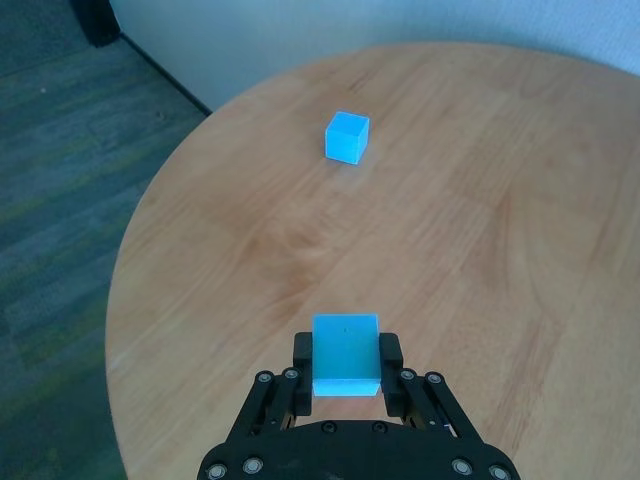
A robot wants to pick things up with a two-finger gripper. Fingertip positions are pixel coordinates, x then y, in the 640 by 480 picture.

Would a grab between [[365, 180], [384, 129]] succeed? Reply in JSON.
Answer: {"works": false, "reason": "slips"}

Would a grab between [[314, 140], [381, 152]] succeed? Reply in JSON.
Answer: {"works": true}

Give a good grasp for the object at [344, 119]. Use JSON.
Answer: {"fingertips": [[320, 139], [375, 152]]}

